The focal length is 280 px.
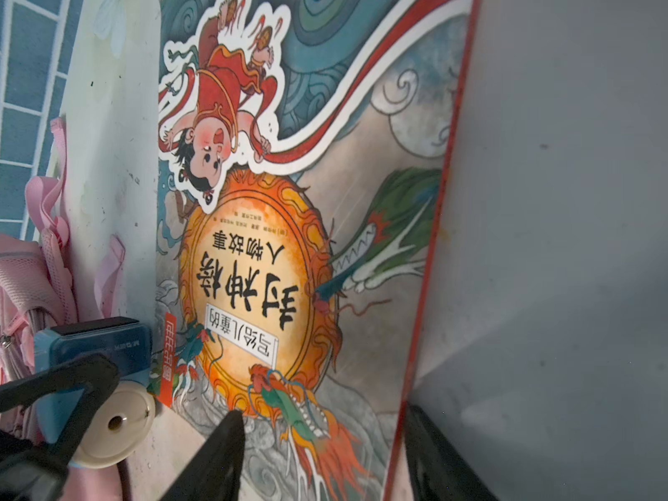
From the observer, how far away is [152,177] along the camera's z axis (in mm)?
205

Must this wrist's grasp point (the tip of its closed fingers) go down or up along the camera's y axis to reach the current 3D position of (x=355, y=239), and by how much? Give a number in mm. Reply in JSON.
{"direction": "up", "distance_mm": 58}

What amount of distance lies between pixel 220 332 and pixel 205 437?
67 millimetres

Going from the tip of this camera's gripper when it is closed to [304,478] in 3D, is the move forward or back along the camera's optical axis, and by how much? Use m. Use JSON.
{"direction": "forward", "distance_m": 0.028}

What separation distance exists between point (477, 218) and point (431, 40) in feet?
0.18

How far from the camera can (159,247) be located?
19.6cm

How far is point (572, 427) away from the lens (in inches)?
2.88

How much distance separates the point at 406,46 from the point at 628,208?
2.91 inches

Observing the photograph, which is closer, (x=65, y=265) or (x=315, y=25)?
(x=315, y=25)

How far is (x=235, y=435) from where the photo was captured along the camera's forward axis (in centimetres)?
8.1

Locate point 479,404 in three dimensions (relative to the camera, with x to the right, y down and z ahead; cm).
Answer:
(4.3, 4.3, 8.5)

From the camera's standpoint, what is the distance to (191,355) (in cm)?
17.0

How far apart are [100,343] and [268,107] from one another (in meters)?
0.17

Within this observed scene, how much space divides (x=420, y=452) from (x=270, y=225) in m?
0.10

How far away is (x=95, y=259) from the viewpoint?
28.0 centimetres

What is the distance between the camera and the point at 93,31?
0.896 feet

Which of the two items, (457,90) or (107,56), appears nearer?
(457,90)

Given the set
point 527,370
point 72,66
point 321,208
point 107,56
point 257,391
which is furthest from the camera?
point 72,66

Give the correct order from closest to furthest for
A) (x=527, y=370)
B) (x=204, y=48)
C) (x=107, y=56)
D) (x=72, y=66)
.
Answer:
(x=527, y=370) → (x=204, y=48) → (x=107, y=56) → (x=72, y=66)

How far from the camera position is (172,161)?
18.5 cm

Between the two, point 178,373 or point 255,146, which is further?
point 178,373

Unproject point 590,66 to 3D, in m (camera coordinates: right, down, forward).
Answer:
(0.061, -0.042, 0.073)

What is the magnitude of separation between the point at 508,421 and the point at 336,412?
0.193ft

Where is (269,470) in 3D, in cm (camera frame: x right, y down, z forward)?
(-3.2, 10.0, 13.2)

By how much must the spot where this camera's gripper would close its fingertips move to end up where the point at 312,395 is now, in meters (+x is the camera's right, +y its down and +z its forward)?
(-0.003, 0.003, 0.025)

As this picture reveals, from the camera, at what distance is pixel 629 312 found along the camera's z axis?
0.223 ft

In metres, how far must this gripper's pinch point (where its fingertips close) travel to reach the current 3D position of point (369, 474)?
0.03
